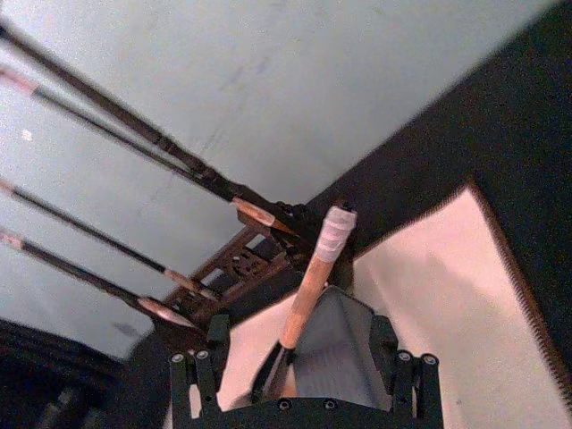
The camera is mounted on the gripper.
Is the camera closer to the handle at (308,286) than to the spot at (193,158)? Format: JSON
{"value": true}
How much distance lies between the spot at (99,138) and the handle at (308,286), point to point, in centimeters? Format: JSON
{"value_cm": 40.1}
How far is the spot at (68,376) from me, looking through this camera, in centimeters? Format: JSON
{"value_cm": 94.4}
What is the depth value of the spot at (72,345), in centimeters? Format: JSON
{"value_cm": 97.0}
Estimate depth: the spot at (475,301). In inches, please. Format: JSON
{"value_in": 8.7}
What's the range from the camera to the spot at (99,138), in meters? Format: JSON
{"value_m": 0.475}
